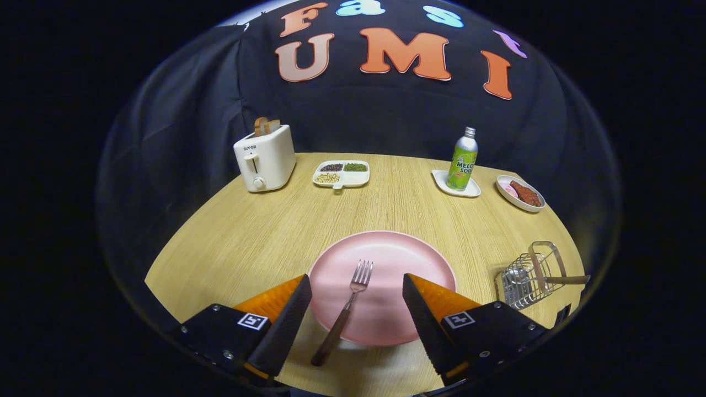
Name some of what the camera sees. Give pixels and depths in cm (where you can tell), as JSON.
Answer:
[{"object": "pink plate", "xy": [425, 265], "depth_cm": 24.3}, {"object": "counter", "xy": [249, 236], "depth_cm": 29.7}, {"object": "green bottle", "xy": [462, 163], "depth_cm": 37.4}, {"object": "toaster", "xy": [266, 157], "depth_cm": 37.3}, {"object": "wire cutlery holder", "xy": [524, 281]}, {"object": "fork", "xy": [348, 306], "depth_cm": 17.5}]

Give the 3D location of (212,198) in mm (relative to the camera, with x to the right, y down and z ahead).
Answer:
(-440, -27, 416)

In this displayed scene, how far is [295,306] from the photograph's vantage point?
0.099 m

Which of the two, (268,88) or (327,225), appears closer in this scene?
(327,225)

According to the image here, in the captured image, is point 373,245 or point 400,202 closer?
point 373,245

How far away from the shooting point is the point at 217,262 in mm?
234

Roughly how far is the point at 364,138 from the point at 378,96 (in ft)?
0.688

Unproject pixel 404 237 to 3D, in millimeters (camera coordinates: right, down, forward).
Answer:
(74, 57, 272)

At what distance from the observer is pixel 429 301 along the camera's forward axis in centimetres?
9.5

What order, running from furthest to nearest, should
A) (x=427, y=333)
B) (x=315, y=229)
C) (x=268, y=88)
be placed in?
1. (x=268, y=88)
2. (x=315, y=229)
3. (x=427, y=333)

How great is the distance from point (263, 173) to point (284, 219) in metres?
0.154

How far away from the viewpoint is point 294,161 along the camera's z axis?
1.797ft

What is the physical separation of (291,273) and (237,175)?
84.1 cm

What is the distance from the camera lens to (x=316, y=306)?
0.604 ft

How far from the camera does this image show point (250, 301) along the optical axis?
3.41 inches

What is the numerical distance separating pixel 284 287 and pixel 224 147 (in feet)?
2.969

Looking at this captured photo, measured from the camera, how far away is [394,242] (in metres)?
0.278

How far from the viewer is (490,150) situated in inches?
23.31
